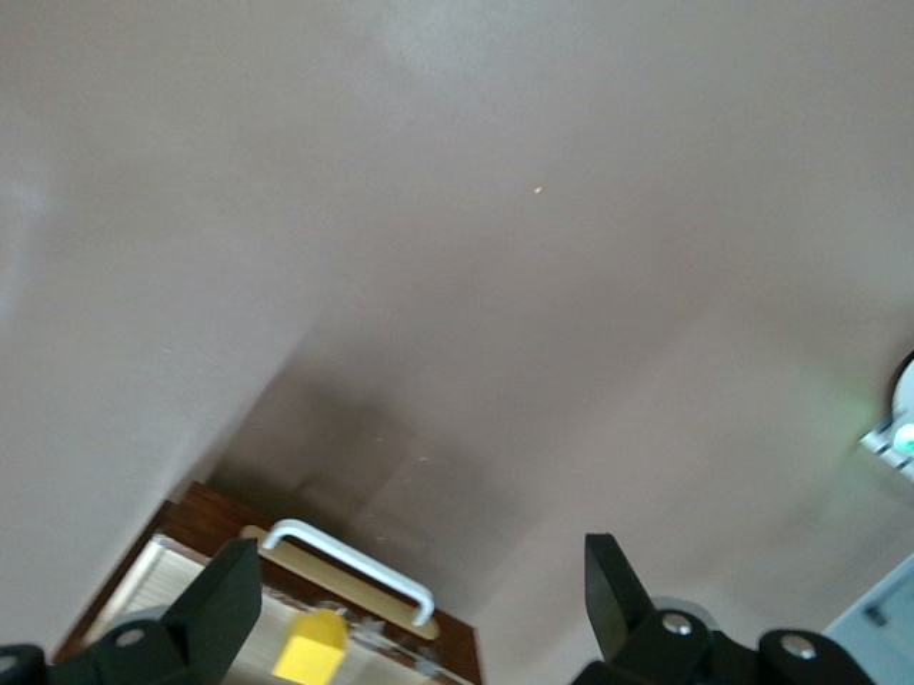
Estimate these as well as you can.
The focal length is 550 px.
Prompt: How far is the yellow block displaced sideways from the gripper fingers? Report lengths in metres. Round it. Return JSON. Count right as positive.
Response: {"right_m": -0.12}

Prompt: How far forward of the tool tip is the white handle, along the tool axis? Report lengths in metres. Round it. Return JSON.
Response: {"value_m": 0.30}

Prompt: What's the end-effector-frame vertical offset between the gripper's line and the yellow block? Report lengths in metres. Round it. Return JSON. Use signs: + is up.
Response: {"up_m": -0.25}

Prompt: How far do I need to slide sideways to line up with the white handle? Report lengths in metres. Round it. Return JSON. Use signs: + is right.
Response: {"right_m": -0.13}

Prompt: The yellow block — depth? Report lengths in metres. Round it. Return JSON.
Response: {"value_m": 0.49}

